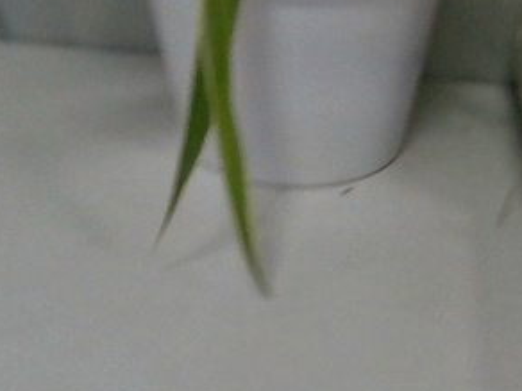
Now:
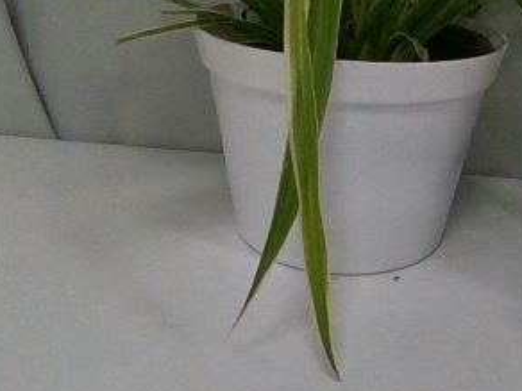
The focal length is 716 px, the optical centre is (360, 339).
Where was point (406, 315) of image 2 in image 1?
[352, 230]
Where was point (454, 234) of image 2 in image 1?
[415, 144]
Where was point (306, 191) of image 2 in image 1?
[220, 93]
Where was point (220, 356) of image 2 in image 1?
[150, 271]
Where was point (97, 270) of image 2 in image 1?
[32, 181]
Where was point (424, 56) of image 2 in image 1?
out of view
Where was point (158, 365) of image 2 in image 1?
[83, 280]
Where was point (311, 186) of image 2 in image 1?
[225, 87]
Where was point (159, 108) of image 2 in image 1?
[110, 6]
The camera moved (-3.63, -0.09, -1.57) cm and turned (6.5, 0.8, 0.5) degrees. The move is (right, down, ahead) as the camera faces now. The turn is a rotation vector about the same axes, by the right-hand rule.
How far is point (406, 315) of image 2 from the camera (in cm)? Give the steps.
Same point in image 1: (352, 230)
Lens distortion: small
With the camera's turn undone = (352, 230) rotated by (-6.5, -0.8, -0.5) degrees = (342, 312)
Shift in x = 342 − 406 = -64 px
Pixels from centre = 342 − 360 = -18 px
Depth = (focal length × move right − pixels from centre × move ahead) / shift = (716 × (-3.63) − (-18) × (-1.57)) / (-64) = (-2599.08 − 28.26) / (-64) = -2627.34 / (-64) = 41.1 cm
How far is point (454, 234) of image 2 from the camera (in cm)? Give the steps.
Same point in image 1: (415, 144)
Lens distortion: small
With the camera's turn undone = (415, 144) rotated by (-6.5, -0.8, -0.5) degrees = (402, 229)
Shift in x = 402 − 454 = -52 px
Pixels from centre = 402 − 360 = 42 px
Depth = (focal length × move right − pixels from centre × move ahead) / shift = (716 × (-3.63) − 42 × (-1.57)) / (-52) = (-2599.08 − (-65.94)) / (-52) = -2533.14 / (-52) = 48.7 cm
